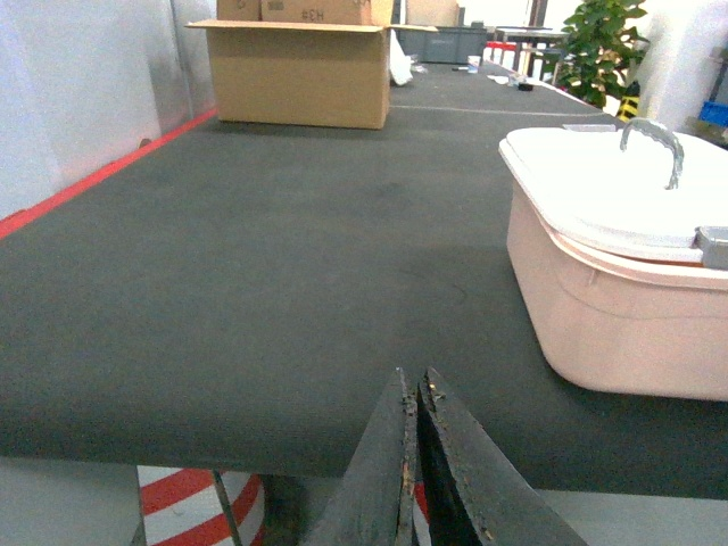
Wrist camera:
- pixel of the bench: column 263, row 286
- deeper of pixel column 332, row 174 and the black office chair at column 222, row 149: No black office chair visible
